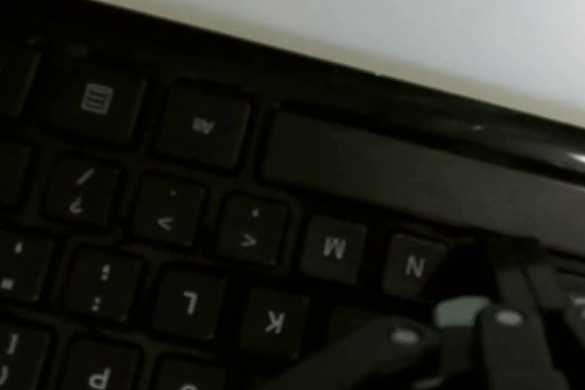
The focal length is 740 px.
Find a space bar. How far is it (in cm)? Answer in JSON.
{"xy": [350, 163], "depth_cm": 17.0}
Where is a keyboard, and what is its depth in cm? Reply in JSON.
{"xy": [76, 204], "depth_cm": 16.1}
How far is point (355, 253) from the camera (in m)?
0.17
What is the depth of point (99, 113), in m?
0.16
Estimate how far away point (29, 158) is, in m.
0.16
